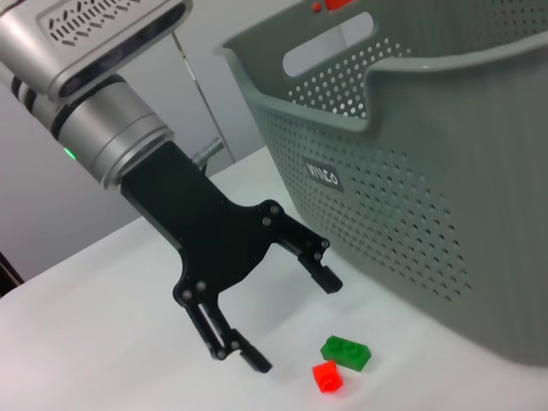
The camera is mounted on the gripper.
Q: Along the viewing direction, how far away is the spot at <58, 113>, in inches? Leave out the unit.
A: 11.6
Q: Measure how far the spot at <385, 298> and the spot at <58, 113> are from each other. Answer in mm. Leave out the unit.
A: 261
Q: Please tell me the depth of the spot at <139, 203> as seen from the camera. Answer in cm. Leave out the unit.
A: 31.1
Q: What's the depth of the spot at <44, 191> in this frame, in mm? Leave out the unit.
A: 796
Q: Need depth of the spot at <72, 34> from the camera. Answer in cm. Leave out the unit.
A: 25.7
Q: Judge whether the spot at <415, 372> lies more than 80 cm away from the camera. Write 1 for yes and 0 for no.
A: 0
